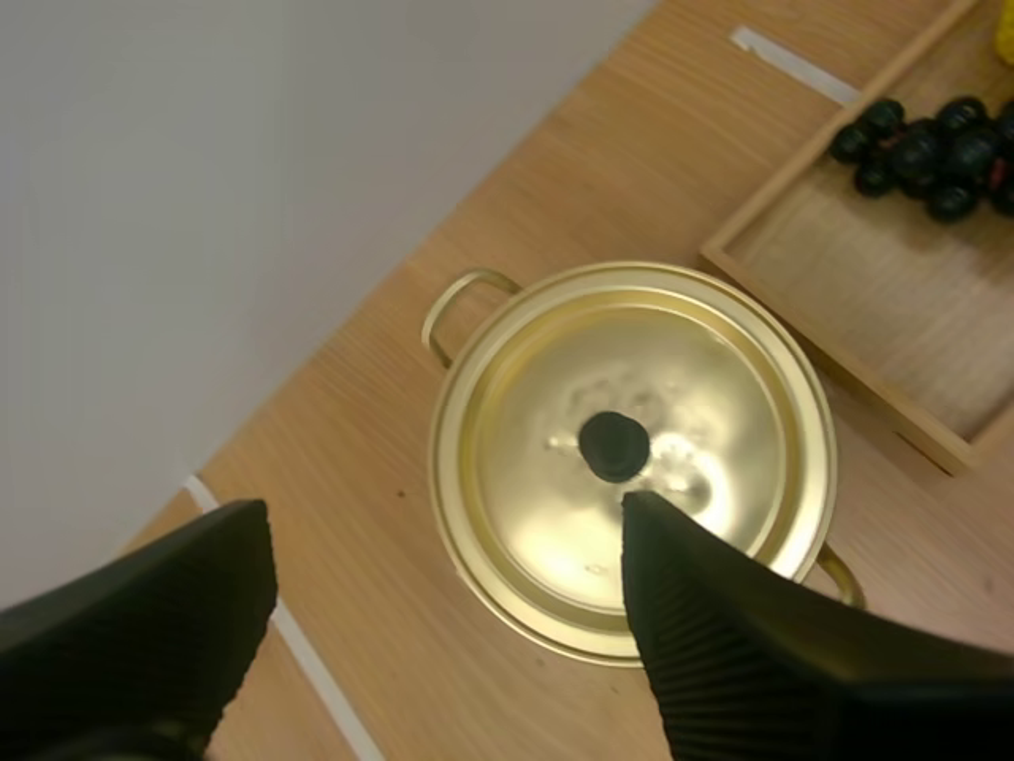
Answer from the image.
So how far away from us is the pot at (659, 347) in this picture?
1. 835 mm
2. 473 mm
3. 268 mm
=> 3. 268 mm
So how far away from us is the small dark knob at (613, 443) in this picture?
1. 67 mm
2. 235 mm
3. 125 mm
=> 2. 235 mm
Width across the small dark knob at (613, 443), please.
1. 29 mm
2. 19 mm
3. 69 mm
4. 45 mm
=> 1. 29 mm
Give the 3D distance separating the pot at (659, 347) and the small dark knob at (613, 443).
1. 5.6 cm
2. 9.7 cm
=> 1. 5.6 cm
